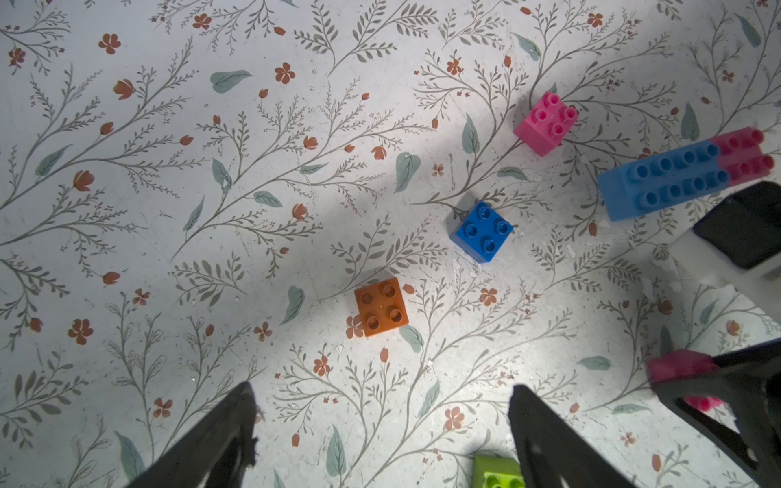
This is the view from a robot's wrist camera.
### Tell me how far it is between the light-blue bar near (664, 181) and the loose pink brick near (546, 122). Give it in cm.
8.3 cm

### How wide does the hand have to open to take the orange brick near (381, 306) (cm)?
3.2 cm

### How far off is the blue brick near (481, 230) from whoever took this picture (cm)?
19.9 cm

### How wide does the hand have to open to take the blue brick near (481, 230) (cm)?
3.2 cm

